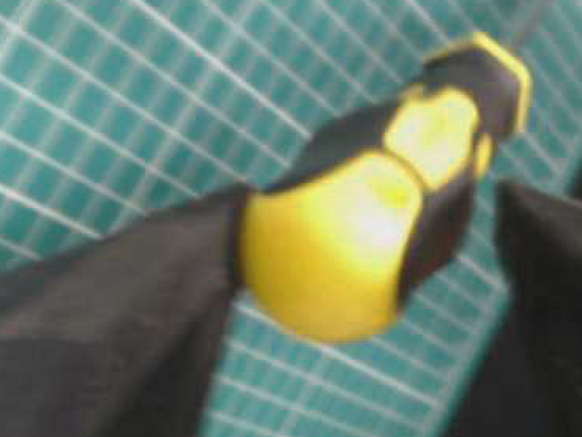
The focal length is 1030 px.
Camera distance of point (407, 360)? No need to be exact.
It's 0.34 m away.
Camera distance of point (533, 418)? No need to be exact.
It's 0.42 m away.
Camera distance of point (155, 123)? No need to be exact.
It's 0.23 m away.
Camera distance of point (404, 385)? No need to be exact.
It's 0.34 m away.
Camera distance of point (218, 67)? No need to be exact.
It's 0.23 m away.
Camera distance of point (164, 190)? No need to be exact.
It's 0.24 m away.
